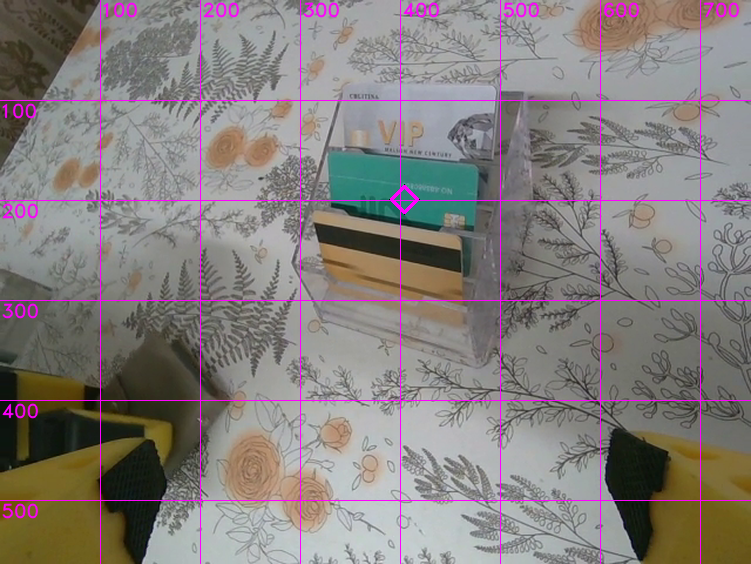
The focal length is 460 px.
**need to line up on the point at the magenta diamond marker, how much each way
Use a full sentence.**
Centering the claw on the point at the magenta diamond marker means moving it 1.3cm right and 1.1cm up.

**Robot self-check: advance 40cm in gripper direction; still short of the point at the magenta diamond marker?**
no

